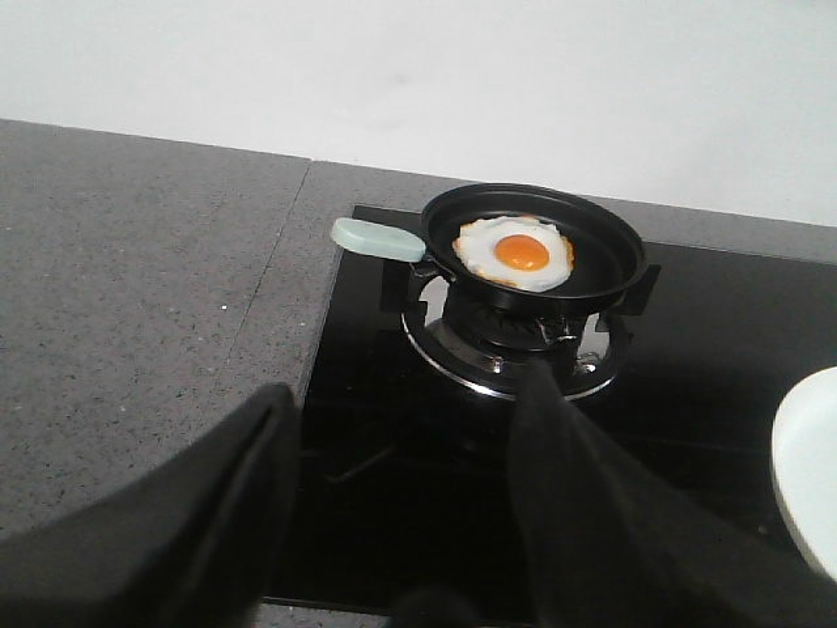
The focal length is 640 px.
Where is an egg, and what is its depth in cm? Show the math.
Pixel: (514, 251)
Edges: (461, 233), (571, 266)
Apparent size = √((571 − 461)² + (266 − 233)²) = 115 px
Actual size ≈ 8.5 cm
Depth = focal length × actual size / apparent size = 640 × 8.5 / 115 = 47.3 cm
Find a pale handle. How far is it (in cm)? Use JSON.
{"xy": [377, 238], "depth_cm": 38.8}
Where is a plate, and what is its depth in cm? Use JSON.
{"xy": [807, 478], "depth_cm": 36.3}
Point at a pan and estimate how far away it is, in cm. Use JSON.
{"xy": [616, 254], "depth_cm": 48.6}
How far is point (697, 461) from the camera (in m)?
0.424
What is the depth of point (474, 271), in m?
0.451
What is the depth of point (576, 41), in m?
0.644
